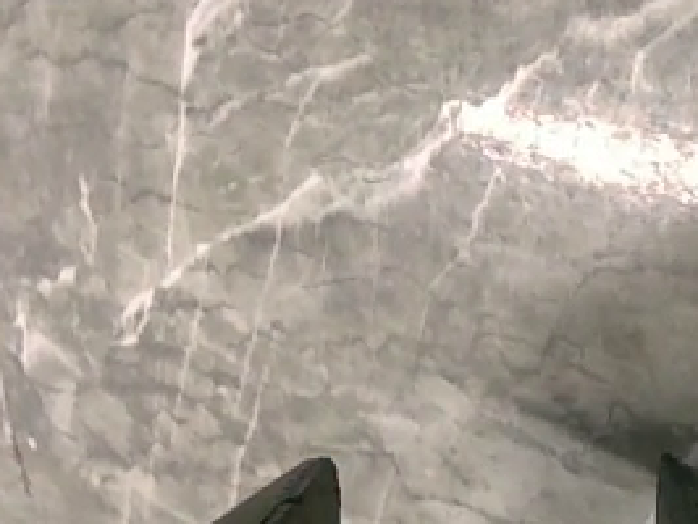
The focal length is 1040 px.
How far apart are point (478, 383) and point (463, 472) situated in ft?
0.063

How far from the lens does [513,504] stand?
16.6cm

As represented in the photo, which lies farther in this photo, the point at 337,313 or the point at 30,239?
the point at 30,239

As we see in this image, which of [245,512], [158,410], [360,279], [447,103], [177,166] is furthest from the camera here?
[158,410]

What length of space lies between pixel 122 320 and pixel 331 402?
60mm

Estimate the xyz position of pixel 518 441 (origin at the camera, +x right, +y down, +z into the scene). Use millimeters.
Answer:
(27, 28, 160)

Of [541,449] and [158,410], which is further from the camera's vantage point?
[158,410]

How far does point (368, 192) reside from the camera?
0.539ft

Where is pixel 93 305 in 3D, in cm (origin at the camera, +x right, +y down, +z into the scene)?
(-5.4, 1.0, 23.4)

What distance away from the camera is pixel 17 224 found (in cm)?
24.3

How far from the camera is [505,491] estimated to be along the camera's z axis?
0.166 metres

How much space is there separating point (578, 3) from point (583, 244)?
3.2 cm

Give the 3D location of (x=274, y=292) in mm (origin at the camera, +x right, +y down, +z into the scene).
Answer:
(-13, 6, 189)

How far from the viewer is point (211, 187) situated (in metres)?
0.191

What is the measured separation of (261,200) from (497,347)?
0.167ft

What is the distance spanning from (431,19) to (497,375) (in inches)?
2.12

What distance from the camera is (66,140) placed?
0.217m

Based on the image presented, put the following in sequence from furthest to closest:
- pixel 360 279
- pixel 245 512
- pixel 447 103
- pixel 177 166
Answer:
1. pixel 177 166
2. pixel 360 279
3. pixel 447 103
4. pixel 245 512

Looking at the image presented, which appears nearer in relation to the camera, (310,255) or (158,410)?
(310,255)

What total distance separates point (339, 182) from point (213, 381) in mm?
63

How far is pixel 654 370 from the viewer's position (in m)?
0.138

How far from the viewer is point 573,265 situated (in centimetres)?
14.1

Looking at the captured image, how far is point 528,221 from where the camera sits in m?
0.144
